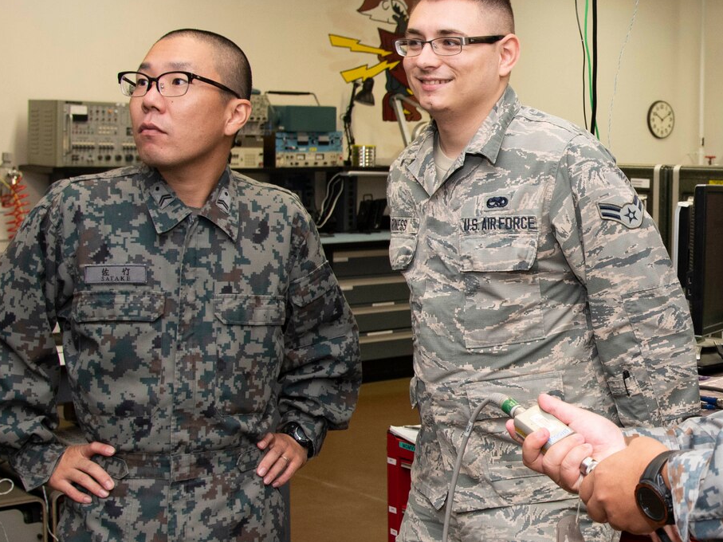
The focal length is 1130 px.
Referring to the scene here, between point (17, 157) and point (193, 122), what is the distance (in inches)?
190

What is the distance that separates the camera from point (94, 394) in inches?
80.2

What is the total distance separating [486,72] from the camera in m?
2.02

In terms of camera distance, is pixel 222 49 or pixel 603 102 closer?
pixel 222 49

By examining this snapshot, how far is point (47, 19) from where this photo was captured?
22.0 ft

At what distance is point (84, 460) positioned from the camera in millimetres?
2019

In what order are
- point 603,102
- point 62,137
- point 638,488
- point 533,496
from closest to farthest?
point 638,488
point 533,496
point 62,137
point 603,102

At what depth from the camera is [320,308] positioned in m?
2.27

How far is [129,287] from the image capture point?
6.70 feet

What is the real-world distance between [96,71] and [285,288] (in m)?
5.09

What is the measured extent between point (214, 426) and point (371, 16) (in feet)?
20.9

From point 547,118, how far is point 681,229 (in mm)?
1321

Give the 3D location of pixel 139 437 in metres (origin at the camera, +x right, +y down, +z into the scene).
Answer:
(-0.38, 0.29, 2.02)

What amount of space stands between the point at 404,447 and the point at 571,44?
24.5 feet

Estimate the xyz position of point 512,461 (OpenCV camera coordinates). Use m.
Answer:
(0.26, 0.32, 1.87)

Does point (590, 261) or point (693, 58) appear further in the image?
point (693, 58)

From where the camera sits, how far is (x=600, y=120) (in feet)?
30.2

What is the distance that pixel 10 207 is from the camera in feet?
21.5

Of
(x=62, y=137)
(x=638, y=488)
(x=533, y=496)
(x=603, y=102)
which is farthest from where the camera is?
(x=603, y=102)

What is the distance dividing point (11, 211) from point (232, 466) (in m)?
4.84

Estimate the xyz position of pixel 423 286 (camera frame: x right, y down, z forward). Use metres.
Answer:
(0.11, 0.03, 2.03)

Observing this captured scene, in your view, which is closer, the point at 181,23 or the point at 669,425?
the point at 669,425

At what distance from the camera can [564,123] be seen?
206 centimetres
